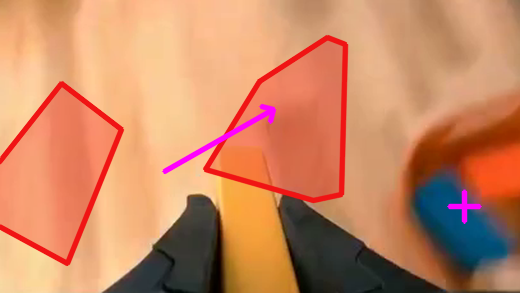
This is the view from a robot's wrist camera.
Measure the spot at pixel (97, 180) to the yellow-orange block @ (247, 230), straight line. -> Straight line: 25.1 cm.
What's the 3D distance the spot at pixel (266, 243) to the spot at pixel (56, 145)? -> Roughly 28.5 cm.
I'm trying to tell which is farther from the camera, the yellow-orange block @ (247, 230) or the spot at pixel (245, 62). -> My answer is the spot at pixel (245, 62).
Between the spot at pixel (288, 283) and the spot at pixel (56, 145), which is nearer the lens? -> The nearer one is the spot at pixel (288, 283).
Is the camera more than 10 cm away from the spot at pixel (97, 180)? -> yes
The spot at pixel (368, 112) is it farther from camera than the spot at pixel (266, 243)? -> yes
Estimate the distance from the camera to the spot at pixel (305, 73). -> 34.2 cm, roughly.
